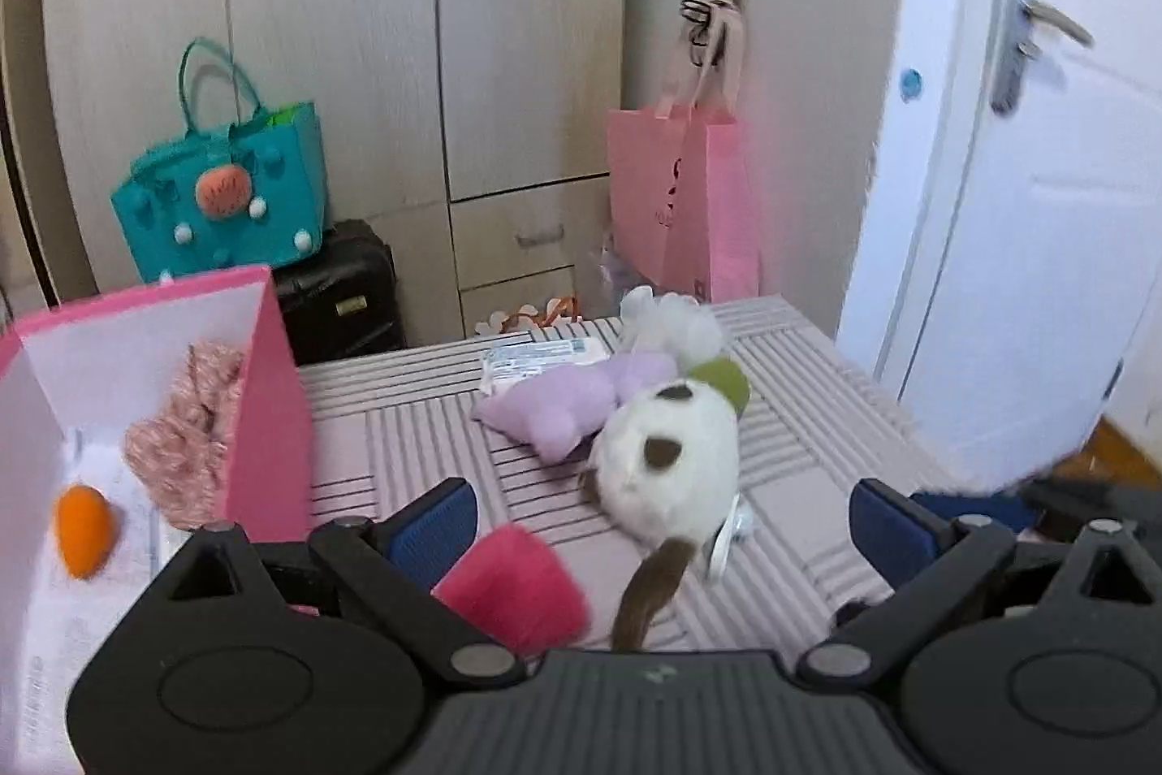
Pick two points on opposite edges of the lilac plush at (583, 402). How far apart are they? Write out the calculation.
Physical size: about 10.4 cm
Endpoints: (508, 436), (675, 362)
Size in pixels = sqrt((675 - 508)^2 + (436 - 362)^2) = 183 px
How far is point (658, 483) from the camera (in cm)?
26.2
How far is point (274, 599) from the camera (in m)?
0.063
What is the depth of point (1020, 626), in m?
0.058
